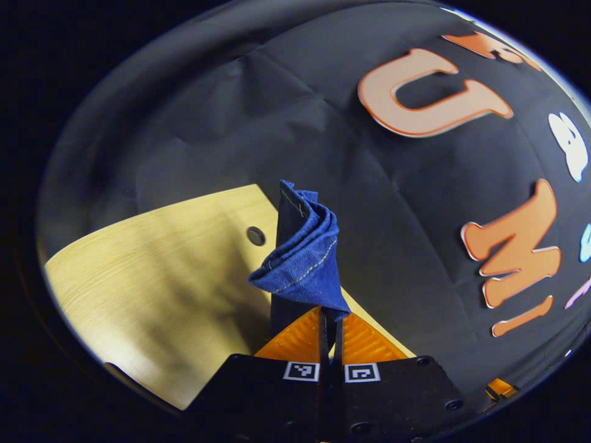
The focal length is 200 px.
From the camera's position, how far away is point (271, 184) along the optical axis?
0.576m

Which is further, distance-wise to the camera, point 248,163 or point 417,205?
point 248,163

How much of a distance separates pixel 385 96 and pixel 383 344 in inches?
19.10

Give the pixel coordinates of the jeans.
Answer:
[302,258]

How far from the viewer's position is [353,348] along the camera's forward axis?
0.246ft

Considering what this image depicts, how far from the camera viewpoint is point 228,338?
274mm

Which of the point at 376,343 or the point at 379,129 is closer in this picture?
the point at 376,343

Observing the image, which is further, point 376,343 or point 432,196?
point 432,196

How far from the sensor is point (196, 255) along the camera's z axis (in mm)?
351

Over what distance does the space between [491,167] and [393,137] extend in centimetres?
24.0

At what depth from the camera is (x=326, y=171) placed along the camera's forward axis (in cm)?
47.5

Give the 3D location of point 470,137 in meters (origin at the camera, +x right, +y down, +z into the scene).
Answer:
(0.345, -0.209, 0.250)

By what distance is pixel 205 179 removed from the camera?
0.596 m

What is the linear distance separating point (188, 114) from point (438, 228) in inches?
30.51

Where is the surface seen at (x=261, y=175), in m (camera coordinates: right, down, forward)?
(-0.104, -0.157, 0.575)

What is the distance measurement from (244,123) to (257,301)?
1.718 ft

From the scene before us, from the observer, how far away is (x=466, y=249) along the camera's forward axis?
0.343 meters

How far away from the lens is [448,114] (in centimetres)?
25.5
